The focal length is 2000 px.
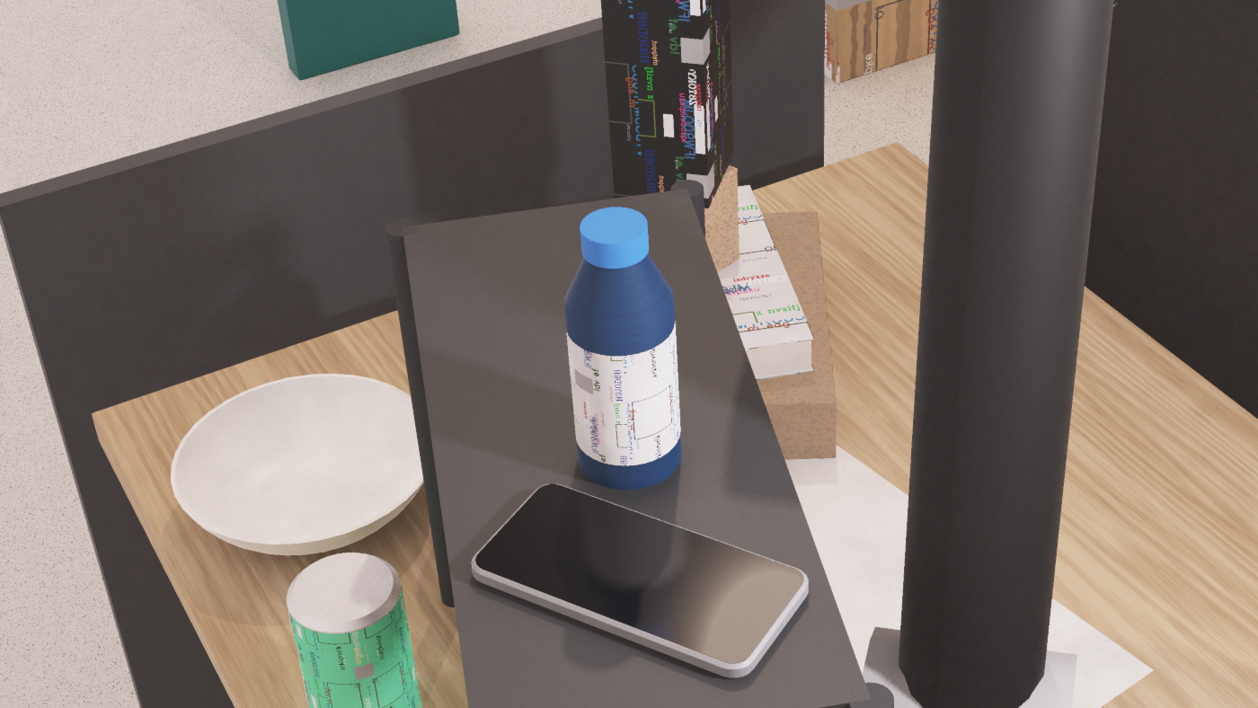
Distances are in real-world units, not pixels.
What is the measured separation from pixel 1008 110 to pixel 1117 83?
2.468 feet

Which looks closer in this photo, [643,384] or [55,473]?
[643,384]

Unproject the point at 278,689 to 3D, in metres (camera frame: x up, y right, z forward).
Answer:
(-0.211, -0.220, 1.257)

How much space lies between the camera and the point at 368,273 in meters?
1.719

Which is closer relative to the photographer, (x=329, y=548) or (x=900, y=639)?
(x=900, y=639)

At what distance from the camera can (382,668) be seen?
1154 millimetres

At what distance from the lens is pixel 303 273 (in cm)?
168.7

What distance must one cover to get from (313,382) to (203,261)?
0.810 ft

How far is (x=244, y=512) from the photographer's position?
138.7cm

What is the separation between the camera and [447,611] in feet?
4.281

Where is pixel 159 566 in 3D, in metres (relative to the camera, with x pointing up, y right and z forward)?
(-0.189, -0.416, 1.776)

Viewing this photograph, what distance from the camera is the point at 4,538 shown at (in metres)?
2.489

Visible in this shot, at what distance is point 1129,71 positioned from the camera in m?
1.519

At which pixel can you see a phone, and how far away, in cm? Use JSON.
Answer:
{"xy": [642, 579], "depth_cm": 88.6}

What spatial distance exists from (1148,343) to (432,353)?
66.6 cm

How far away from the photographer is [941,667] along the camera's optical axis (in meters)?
0.965

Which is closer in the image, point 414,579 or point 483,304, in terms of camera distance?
point 483,304

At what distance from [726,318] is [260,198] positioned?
0.683 m

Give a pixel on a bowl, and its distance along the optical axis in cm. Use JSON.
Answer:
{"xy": [300, 464], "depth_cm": 142.7}
